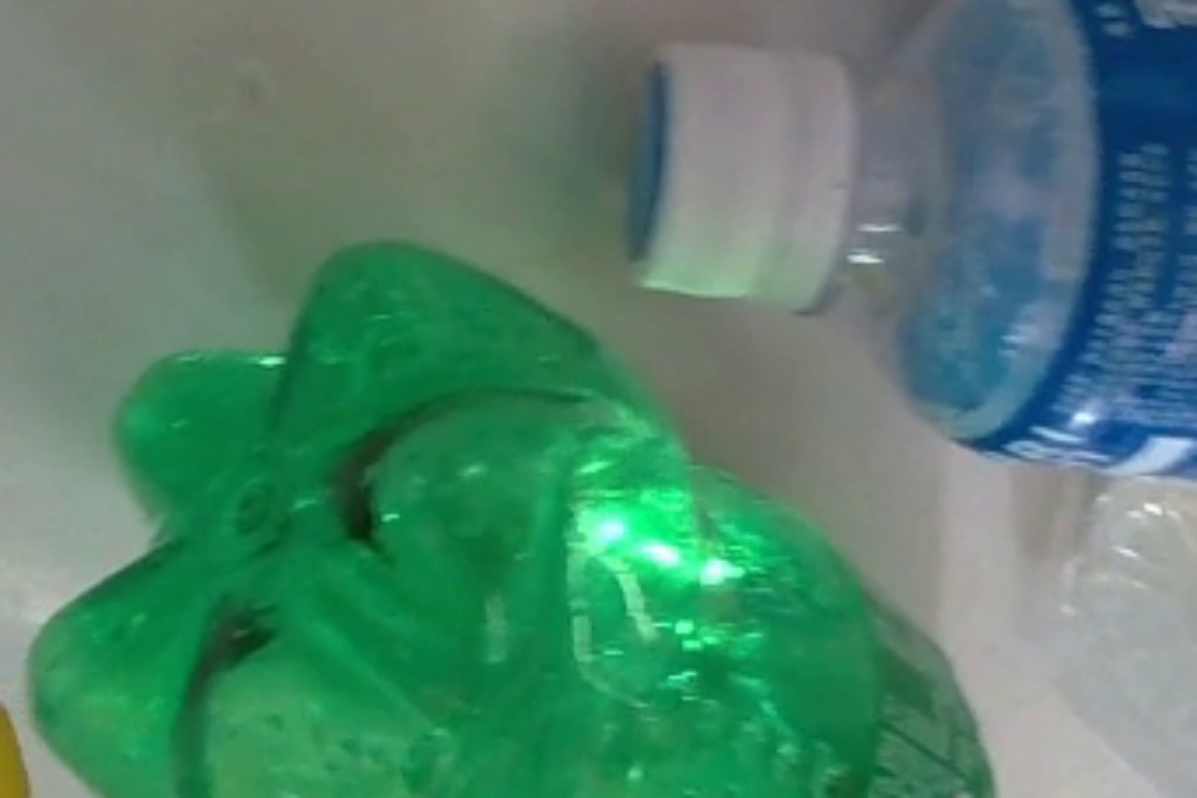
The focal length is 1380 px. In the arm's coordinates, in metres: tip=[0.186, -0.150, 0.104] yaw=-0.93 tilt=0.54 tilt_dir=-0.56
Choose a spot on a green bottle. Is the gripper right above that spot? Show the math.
Green bottle: at (523, 715)
Going straight down, the gripper lands at: (504, 578)
Gap right in the image ≈ 0.000 m
Gap up in the image ≈ -0.011 m
Image right, in the arm's axes = (cos(yaw), sin(yaw)) = (cos(-0.93), sin(-0.93)) = (0.598, -0.802)
Image up, in the arm's axes = (-sin(yaw), cos(yaw)) = (0.802, 0.598)
Move = gap right · image right + gap up · image up = 0.000 · (0.598, -0.802) + (-0.011) · (0.802, 0.598) = (-0.009, -0.007) m
Target = tip + move = (0.186, -0.150) + (-0.009, -0.007) = (0.177, -0.157) m
Length of the move = √((-0.009)² + (-0.007)²) = 0.011 m
Lined up (within 0.02 m)? 0.011 < 0.02, so yes
